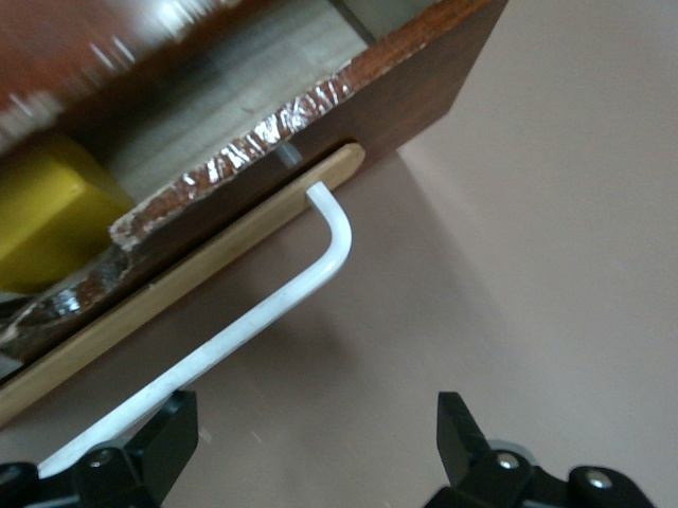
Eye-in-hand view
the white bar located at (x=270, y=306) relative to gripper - left 2 cm, then up 4 cm, then back 0 cm
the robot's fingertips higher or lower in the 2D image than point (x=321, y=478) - higher
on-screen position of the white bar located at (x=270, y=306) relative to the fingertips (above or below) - above
